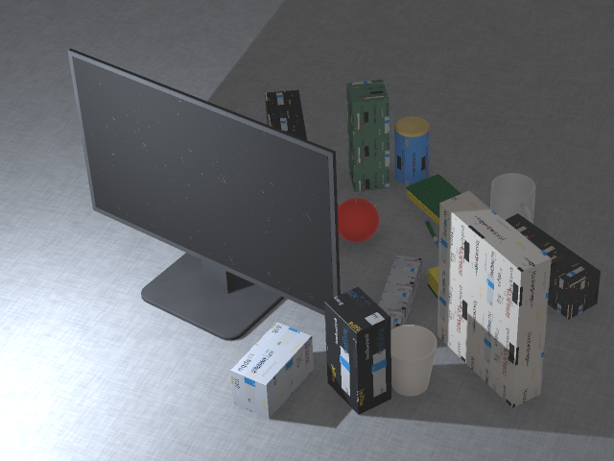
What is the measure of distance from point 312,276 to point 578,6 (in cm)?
125.6

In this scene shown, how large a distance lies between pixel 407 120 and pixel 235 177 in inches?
20.50

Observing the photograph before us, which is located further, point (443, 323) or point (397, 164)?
point (397, 164)

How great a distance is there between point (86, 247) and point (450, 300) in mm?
717

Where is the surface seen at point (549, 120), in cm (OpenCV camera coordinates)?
(48.8, -22.1, 302.0)

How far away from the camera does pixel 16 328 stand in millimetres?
2586

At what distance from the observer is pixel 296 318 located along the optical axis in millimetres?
2579

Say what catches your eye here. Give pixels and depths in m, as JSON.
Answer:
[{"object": "box", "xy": [492, 297], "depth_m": 2.316}, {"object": "mug", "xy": [513, 196], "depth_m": 2.774}]

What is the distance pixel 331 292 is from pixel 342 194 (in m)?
0.460

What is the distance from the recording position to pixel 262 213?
7.961ft

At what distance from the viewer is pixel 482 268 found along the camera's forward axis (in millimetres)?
2313

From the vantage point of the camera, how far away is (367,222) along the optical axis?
2689 millimetres

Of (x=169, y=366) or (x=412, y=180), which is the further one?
(x=412, y=180)

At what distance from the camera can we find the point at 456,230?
7.679ft

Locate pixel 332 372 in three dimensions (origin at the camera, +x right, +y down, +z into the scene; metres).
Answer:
(0.041, 0.228, 2.417)

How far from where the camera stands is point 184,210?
255.1 cm

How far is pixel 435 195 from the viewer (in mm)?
2798

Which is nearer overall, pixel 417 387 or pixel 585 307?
pixel 417 387
